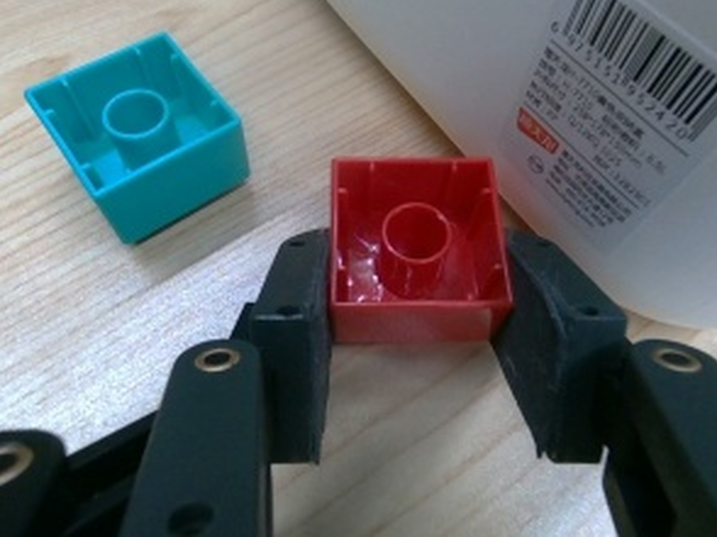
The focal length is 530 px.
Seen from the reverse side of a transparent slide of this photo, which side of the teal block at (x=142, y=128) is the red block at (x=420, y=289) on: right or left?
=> Left
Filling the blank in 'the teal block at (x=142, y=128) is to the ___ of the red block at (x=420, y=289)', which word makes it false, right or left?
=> Right
